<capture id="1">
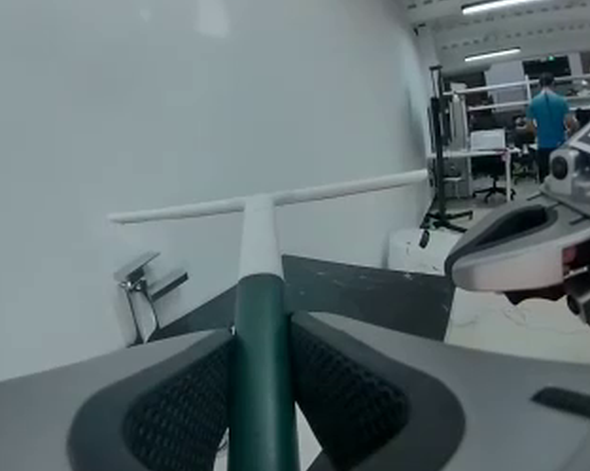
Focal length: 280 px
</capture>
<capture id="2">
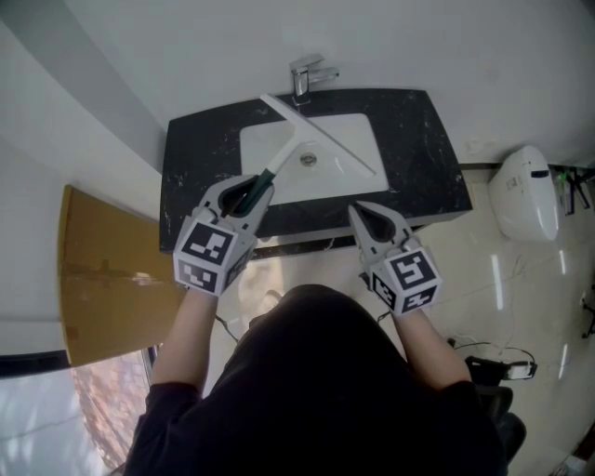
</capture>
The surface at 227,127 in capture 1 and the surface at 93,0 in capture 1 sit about 18.1 inches from each other.
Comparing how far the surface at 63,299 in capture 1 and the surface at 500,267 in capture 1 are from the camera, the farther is the surface at 63,299 in capture 1.
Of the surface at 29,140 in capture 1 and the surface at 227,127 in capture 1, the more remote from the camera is the surface at 227,127 in capture 1.
